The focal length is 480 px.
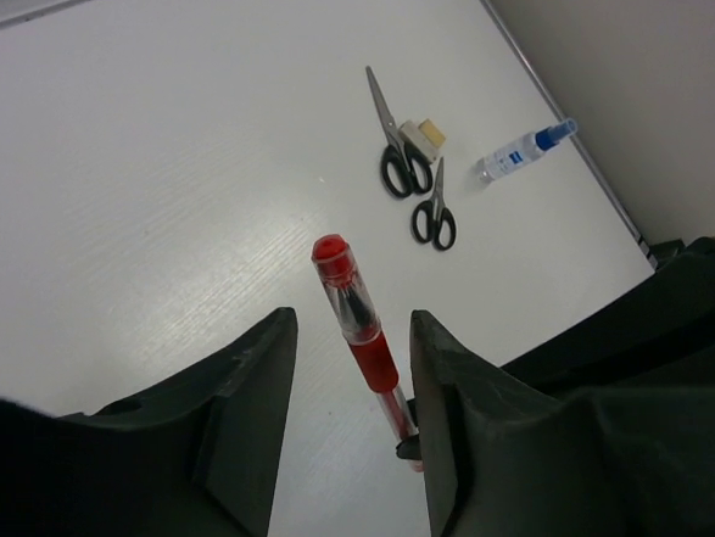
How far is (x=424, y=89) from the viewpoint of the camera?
57.5 cm

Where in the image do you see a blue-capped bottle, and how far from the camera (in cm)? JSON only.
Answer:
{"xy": [526, 152], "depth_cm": 52.2}

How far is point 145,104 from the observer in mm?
404

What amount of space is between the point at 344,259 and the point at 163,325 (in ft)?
1.011

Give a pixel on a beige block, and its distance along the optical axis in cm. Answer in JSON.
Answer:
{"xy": [430, 138], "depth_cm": 55.0}

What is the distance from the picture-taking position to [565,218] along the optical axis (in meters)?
0.670

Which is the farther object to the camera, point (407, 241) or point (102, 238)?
point (407, 241)

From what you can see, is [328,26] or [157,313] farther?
[328,26]

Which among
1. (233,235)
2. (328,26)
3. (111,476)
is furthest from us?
(328,26)

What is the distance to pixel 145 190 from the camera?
390 millimetres

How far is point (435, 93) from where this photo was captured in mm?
584

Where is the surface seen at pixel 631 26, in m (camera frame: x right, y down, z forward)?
(0.387, -0.342, 0.652)

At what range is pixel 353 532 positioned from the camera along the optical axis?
16.65 inches

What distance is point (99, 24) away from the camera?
39.7 cm

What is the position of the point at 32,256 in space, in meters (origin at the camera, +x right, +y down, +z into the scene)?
(-0.233, -0.009, 0.343)

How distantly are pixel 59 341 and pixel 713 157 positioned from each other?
0.852 meters

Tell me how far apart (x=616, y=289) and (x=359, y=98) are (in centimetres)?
48.0

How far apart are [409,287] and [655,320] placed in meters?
0.356

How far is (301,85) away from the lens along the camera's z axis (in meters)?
0.486
